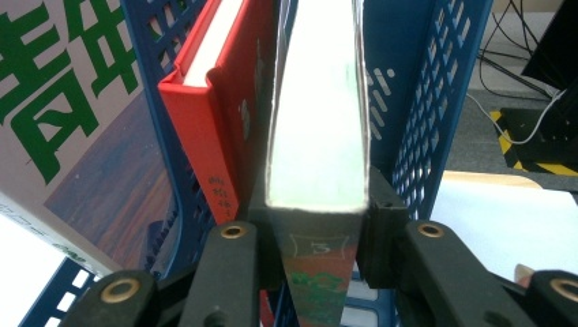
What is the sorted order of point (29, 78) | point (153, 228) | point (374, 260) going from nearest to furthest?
point (374, 260)
point (29, 78)
point (153, 228)

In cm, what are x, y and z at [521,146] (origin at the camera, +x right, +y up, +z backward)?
(91.7, 7.0, -115.8)

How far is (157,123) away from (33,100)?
7.1 centimetres

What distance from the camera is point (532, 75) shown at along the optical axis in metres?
1.186

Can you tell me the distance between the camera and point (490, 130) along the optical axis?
4.127 ft

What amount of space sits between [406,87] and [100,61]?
22.3 cm

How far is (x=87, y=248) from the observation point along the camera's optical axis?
145mm

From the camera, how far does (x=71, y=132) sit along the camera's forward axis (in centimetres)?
13.0

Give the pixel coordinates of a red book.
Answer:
(222, 102)

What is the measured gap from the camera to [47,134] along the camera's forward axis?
0.119m

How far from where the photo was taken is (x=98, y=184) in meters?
0.148

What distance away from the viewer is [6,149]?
10.5 centimetres

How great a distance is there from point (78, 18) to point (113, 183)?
0.260ft

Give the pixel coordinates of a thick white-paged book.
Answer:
(316, 123)

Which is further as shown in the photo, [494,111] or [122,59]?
[494,111]

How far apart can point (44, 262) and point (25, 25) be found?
0.315 m

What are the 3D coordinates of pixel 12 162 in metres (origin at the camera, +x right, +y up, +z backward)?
(-0.101, 0.000, -0.108)

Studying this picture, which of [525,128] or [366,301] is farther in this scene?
[525,128]

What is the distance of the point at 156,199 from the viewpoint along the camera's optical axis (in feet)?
0.638
